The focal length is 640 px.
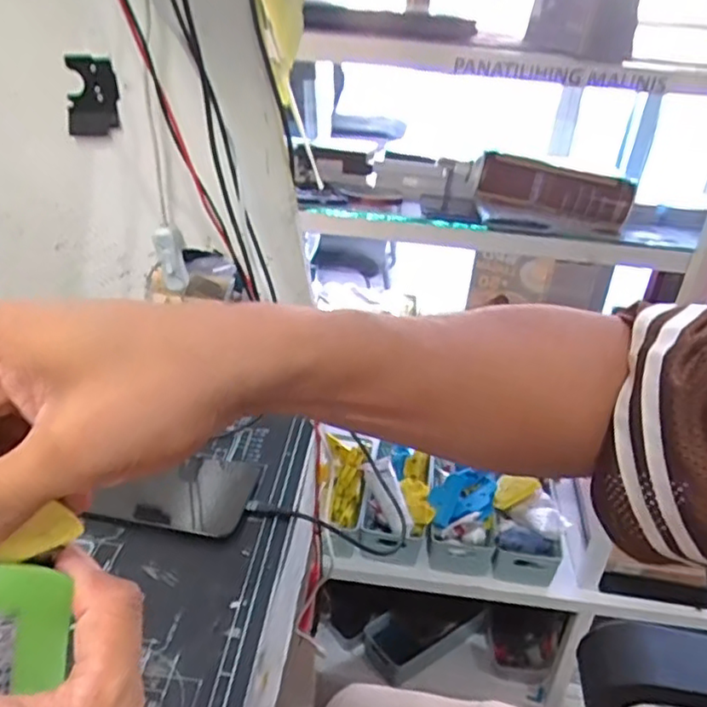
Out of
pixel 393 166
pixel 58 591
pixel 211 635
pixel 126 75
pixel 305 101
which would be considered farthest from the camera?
pixel 305 101

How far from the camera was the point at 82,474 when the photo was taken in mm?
202

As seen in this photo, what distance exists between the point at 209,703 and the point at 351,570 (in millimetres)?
698

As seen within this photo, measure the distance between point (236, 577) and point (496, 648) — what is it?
93.0cm

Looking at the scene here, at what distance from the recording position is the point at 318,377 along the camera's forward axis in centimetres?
25.8

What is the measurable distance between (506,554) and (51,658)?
0.854 metres

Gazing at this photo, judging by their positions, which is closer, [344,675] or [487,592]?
[487,592]

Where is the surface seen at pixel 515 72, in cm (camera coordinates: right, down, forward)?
(15.3, -26.4, 60.3)

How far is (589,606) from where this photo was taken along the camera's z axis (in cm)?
99.5

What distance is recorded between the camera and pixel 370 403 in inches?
11.19

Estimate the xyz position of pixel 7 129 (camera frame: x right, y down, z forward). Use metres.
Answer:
(-0.272, -0.176, 0.503)

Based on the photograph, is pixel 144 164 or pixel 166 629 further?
pixel 144 164

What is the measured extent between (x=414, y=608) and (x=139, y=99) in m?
1.002

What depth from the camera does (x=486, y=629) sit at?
124.0cm

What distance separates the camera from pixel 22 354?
0.693 feet

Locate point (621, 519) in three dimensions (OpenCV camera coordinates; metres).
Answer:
(0.141, 0.087, 0.337)

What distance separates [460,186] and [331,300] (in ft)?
1.078

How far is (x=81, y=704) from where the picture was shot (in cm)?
21.7

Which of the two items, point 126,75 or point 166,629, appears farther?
point 126,75

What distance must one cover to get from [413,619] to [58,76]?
1.044m

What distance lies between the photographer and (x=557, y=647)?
3.827 feet

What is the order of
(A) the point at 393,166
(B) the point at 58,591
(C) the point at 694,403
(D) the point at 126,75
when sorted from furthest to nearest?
(A) the point at 393,166
(D) the point at 126,75
(C) the point at 694,403
(B) the point at 58,591

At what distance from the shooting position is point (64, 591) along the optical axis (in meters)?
0.241
